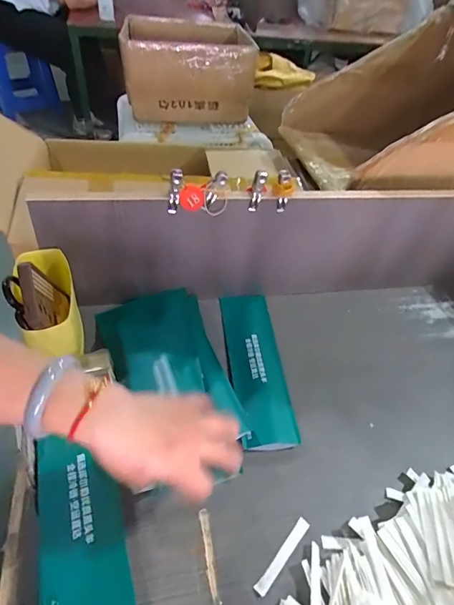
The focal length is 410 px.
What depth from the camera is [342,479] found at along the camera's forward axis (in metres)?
0.51

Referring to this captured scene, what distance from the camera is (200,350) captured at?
54.5 cm

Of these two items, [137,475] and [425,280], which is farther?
[425,280]

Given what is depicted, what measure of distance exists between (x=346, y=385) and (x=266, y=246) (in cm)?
24.8

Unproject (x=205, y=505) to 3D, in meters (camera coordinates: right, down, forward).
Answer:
(-0.025, 0.235, 0.473)

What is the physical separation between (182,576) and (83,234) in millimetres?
437

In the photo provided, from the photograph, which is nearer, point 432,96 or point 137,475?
point 137,475

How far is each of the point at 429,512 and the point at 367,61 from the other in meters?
0.87

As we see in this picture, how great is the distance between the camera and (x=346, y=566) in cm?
43.3

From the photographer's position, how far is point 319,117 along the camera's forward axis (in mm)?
954

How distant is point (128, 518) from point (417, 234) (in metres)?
0.60

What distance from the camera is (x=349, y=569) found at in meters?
0.43

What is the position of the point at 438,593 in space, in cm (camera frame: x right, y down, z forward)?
(21.6, 29.7, 41.6)

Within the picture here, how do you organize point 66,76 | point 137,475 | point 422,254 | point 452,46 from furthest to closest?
1. point 66,76
2. point 452,46
3. point 422,254
4. point 137,475

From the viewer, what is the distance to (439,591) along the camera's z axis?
1.366 ft

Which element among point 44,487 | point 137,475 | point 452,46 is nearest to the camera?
point 137,475

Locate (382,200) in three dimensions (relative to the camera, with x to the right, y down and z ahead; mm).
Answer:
(239, -157, 630)

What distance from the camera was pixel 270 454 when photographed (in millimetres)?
522

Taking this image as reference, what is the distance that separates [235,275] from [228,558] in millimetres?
405

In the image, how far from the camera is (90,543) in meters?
0.41

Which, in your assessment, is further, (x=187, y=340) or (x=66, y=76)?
(x=66, y=76)

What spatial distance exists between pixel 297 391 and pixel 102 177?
0.52 meters

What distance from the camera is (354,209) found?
2.074ft
